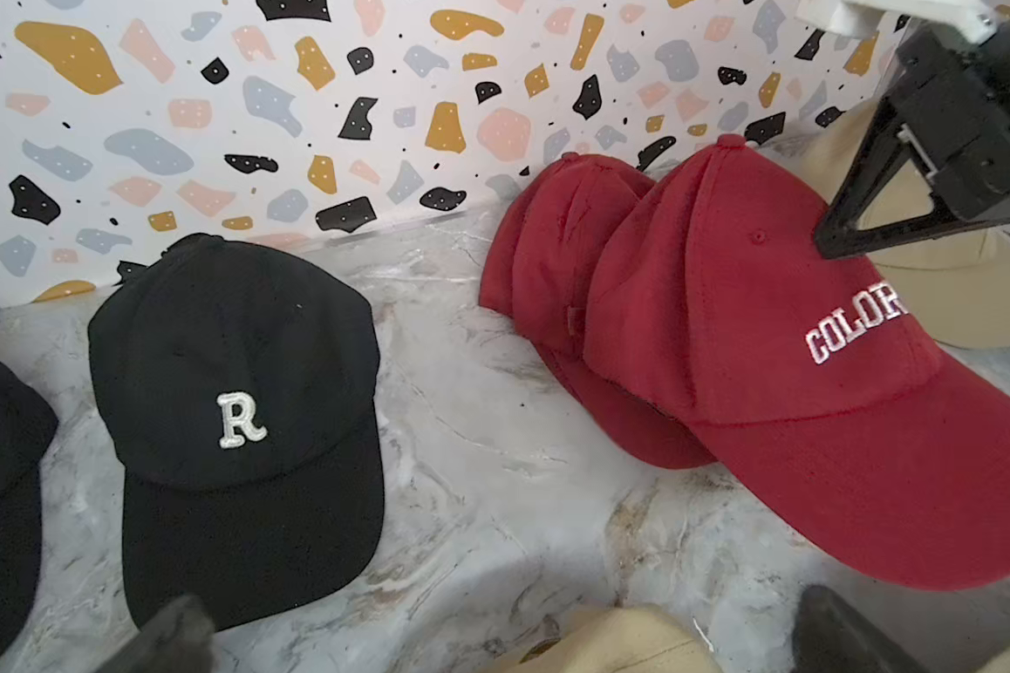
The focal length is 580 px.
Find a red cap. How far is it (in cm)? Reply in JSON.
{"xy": [760, 340], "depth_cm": 29.3}
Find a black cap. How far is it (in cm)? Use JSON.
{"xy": [231, 343], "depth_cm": 36.3}
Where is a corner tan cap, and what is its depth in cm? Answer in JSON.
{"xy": [981, 300], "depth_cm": 50.2}
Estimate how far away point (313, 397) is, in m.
0.39
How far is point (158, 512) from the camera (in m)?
0.37
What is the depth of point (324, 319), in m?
0.41
